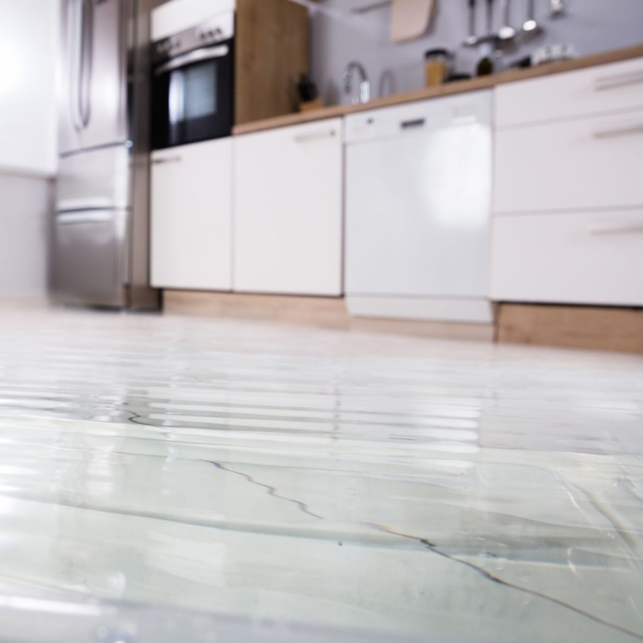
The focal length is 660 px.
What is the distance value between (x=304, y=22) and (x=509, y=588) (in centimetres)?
342

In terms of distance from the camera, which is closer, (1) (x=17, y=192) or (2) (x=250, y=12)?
(2) (x=250, y=12)

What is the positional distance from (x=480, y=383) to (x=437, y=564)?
29.0 inches

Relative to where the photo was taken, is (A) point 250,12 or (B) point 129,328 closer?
(B) point 129,328

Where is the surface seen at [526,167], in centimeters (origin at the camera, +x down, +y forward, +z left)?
(-46, 198, -61)

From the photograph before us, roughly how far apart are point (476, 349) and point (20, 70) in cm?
318

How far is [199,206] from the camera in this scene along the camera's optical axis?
3.13 m

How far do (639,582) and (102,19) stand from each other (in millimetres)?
3608

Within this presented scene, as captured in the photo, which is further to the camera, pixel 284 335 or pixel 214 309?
pixel 214 309

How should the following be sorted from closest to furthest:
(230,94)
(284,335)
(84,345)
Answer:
(84,345)
(284,335)
(230,94)

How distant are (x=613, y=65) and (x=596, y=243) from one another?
0.48 m

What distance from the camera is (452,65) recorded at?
2.79 metres

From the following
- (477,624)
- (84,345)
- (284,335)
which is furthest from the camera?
(284,335)

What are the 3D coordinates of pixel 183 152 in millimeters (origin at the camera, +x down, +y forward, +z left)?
(-812, 3189, 667)

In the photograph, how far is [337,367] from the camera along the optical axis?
1269 mm

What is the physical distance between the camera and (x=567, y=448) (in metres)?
0.62

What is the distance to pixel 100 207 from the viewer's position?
11.2 ft

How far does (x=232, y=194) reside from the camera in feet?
9.75

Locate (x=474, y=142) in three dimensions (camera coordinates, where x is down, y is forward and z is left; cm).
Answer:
(-56, 209, -48)

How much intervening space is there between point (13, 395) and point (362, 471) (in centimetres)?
52

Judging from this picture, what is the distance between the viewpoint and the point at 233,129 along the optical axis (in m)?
2.96

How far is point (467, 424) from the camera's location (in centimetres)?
73

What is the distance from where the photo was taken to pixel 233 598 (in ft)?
1.10
